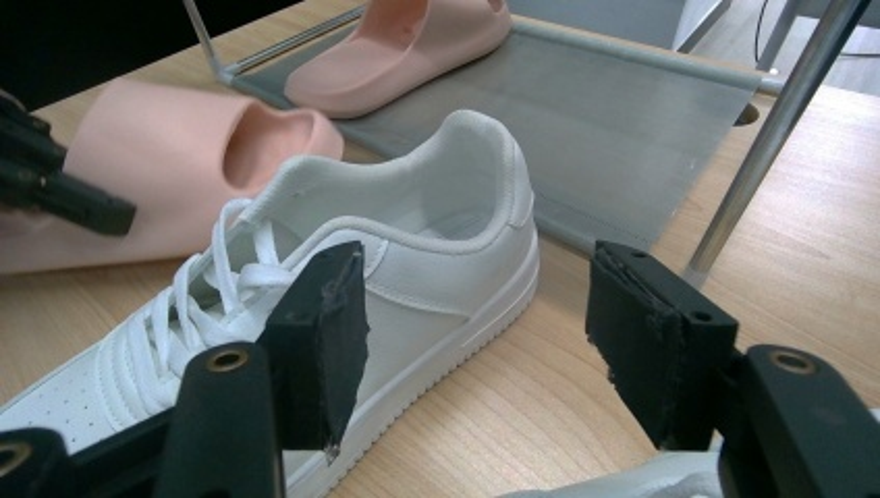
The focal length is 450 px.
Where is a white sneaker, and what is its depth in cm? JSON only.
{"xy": [432, 208], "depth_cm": 25.8}
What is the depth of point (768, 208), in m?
0.294
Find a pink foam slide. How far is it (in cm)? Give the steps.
Position in the image: (181, 150)
Opposite edges: (161, 86), (176, 255)
Size in pixels = sqrt((176 - 161)^2 + (255 - 86)^2) = 170 px
Real size: about 10.1 cm
Depth = focal length * real size / size in pixels = 450 * 10.1 / 170 = 26.7 cm
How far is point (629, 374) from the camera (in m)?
0.084
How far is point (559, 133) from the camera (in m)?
0.361
